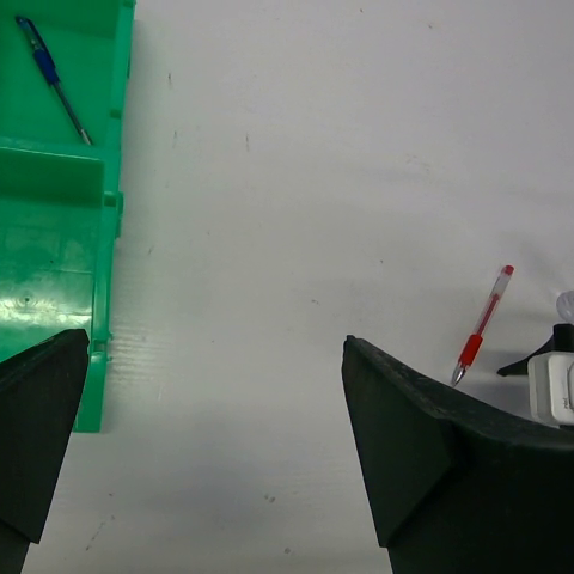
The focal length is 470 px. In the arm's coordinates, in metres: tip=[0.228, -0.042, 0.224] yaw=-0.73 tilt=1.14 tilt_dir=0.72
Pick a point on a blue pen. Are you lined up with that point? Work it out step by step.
Blue pen: pixel (43, 59)
Where the gripper would land, going straight down: (152, 381)
Offset right in the picture ≈ -0.101 m
Offset up in the picture ≈ 0.251 m
Picture right, in the arm's axes = (cos(yaw), sin(yaw)) = (cos(-0.73), sin(-0.73)) = (0.745, -0.667)
Picture up, in the arm's axes = (-sin(yaw), cos(yaw)) = (0.667, 0.745)
Move = offset right · picture right + offset up · picture up = -0.101 · (0.745, -0.667) + 0.251 · (0.667, 0.745) = (0.092, 0.254) m
Target = tip + move = (0.228, -0.042) + (0.092, 0.254) = (0.320, 0.212) m
Distance to move = √(0.092² + 0.254²) = 0.270 m
Lined up (within 0.02 m)? 0.270 ≥ 0.02, so no
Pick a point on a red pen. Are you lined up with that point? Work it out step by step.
Red pen: pixel (468, 353)
Where the gripper would land, going straight down: (152, 381)
Offset right in the picture ≈ 0.279 m
Offset up in the picture ≈ 0.029 m
Picture right, in the arm's axes = (cos(yaw), sin(yaw)) = (cos(-0.73), sin(-0.73)) = (0.745, -0.667)
Picture up, in the arm's axes = (-sin(yaw), cos(yaw)) = (0.667, 0.745)
Move = offset right · picture right + offset up · picture up = 0.279 · (0.745, -0.667) + 0.029 · (0.667, 0.745) = (0.227, -0.164) m
Target = tip + move = (0.228, -0.042) + (0.227, -0.164) = (0.455, -0.206) m
Distance to move = √(0.227² + (-0.164)²) = 0.280 m
Lined up (within 0.02 m)? 0.280 ≥ 0.02, so no
